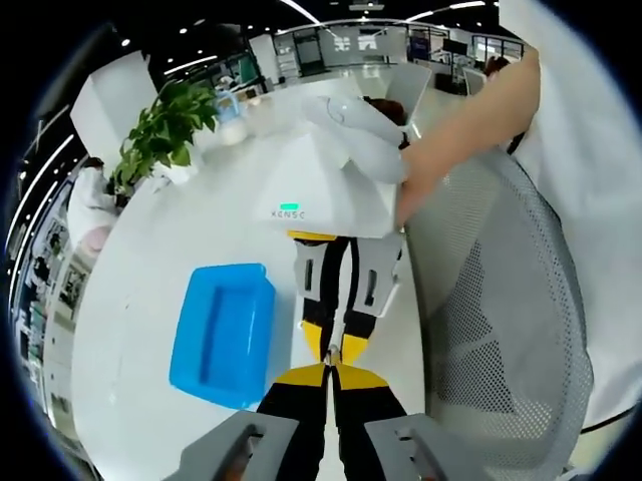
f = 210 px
Would you say the spot at pixel (217, 214) is behind the spot at pixel (415, 186), depth-wise, from the camera's view? Answer yes or no.
yes
depth of the spot at pixel (375, 207)
[centimetres]
10.1 centimetres
Which has the larger depth value, the spot at pixel (268, 190) or the spot at pixel (473, 273)?
the spot at pixel (473, 273)
What's the depth of the spot at pixel (311, 185) in this frame? [centimetres]
8.6 centimetres
